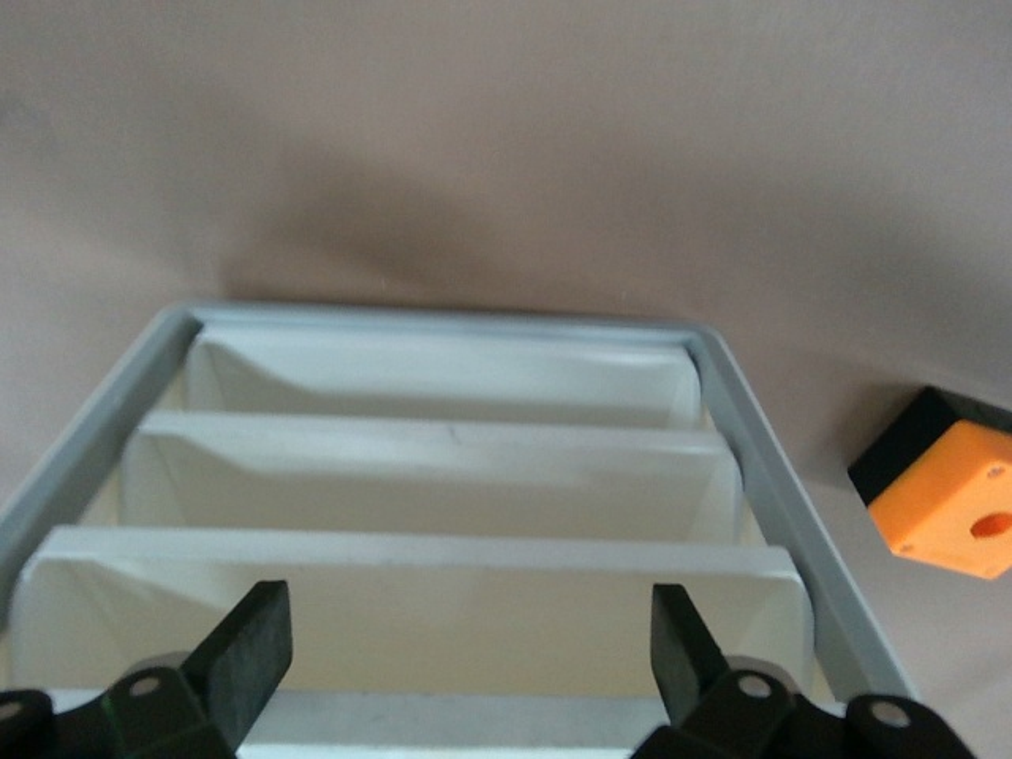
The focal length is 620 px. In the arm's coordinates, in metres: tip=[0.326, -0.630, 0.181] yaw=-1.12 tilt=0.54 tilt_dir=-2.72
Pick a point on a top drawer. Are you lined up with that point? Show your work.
Top drawer: pixel (459, 720)
Spot straight below the gripper: (495, 291)
Offset right in the image ≈ -0.004 m
Offset up in the image ≈ -0.022 m
Image right, in the arm's axes = (cos(yaw), sin(yaw)) = (cos(-1.12), sin(-1.12)) = (0.436, -0.900)
Image up, in the arm's axes = (-sin(yaw), cos(yaw)) = (0.900, 0.436)
Move = offset right × image right + offset up × image up = -0.004 × (0.436, -0.900) + (-0.022) × (0.900, 0.436) = (-0.022, -0.006) m
Target = tip + move = (0.326, -0.630) + (-0.022, -0.006) = (0.304, -0.636) m
Length of the move = √((-0.022)² + (-0.006)²) = 0.023 m
Lined up (within 0.02 m)? 0.023 ≥ 0.02, so no
